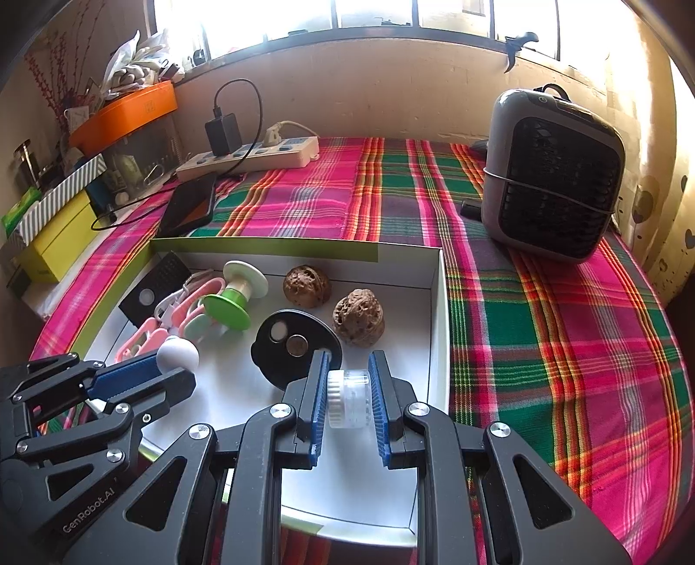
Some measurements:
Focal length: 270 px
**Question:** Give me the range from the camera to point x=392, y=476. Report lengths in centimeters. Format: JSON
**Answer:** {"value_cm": 10.0}

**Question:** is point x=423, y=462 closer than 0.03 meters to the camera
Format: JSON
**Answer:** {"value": false}

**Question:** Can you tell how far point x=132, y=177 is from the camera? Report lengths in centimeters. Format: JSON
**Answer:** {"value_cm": 37.5}

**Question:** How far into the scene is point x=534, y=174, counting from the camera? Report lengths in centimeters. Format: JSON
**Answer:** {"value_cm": 13.9}

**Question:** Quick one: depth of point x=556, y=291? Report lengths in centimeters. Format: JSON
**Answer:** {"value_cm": 16.0}

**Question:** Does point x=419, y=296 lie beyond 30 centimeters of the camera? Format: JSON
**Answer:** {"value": false}

